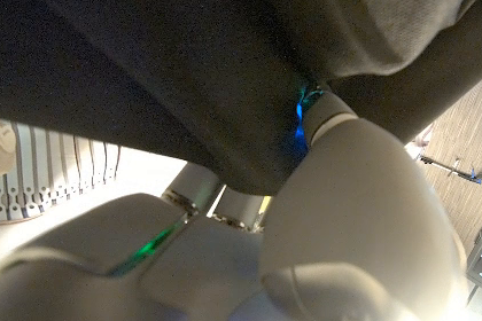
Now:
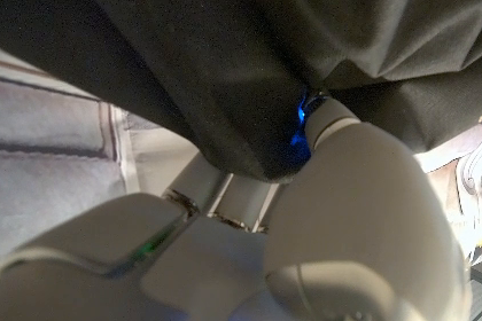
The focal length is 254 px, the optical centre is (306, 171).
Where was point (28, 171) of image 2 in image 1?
out of view
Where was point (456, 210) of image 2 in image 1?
hidden
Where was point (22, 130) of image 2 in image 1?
out of view
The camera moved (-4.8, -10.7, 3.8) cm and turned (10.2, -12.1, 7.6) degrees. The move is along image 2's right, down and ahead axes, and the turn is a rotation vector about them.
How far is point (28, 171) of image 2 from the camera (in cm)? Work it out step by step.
In image 1: out of view, so can't triangulate
Estimated depth ≈ 22.6 cm
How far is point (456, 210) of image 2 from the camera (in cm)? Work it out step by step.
In image 1: hidden, so can't triangulate
Estimated depth ≈ 70.4 cm
